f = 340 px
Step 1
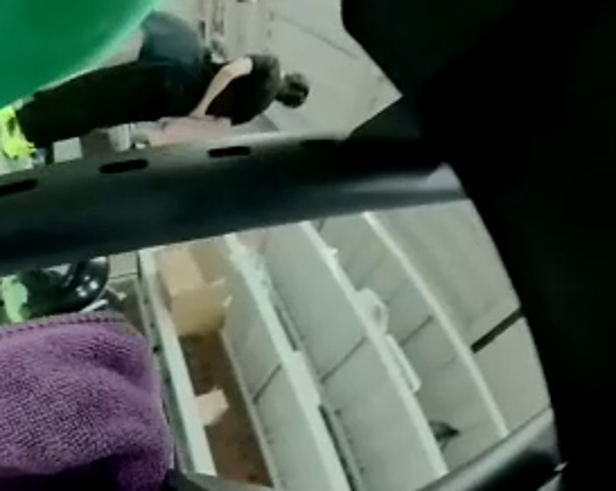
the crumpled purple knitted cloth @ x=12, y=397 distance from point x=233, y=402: 182.0 cm
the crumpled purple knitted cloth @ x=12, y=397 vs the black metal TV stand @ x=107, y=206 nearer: the crumpled purple knitted cloth
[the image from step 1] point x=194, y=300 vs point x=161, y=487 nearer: point x=161, y=487
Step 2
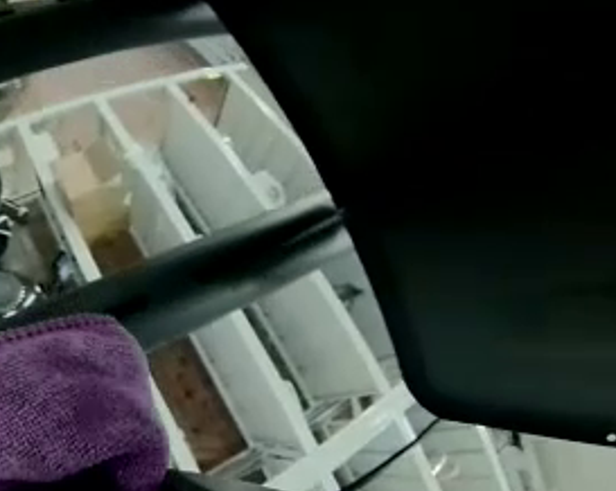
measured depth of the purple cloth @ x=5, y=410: 5.5 cm
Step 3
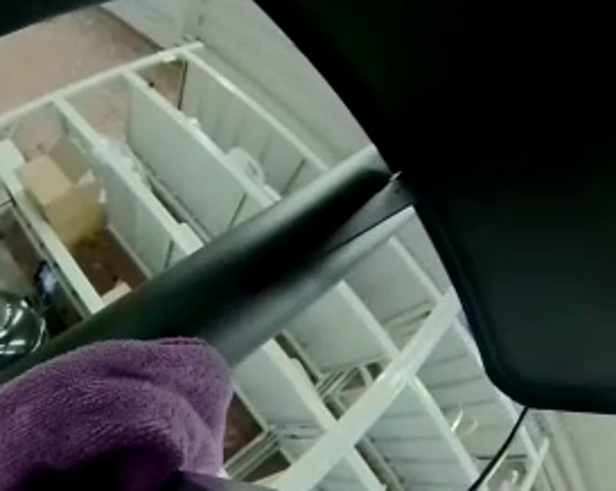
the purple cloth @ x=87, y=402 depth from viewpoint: 6.8 cm
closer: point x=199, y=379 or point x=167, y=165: point x=199, y=379
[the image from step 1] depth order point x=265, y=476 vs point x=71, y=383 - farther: point x=265, y=476
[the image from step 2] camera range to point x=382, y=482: 159.1 cm
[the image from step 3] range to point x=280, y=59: 269.5 cm
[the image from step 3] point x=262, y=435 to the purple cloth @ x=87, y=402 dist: 173.8 cm
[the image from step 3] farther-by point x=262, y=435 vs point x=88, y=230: 31.9 cm
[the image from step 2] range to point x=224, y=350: 142.6 cm
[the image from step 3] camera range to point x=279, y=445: 156.7 cm
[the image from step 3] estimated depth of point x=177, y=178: 185.0 cm
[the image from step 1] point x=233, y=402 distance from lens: 167.8 cm
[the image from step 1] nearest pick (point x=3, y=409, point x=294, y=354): point x=3, y=409
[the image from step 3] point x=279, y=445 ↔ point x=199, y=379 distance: 174.5 cm
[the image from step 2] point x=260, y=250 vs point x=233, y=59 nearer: point x=260, y=250
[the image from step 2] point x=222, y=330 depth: 136.0 cm
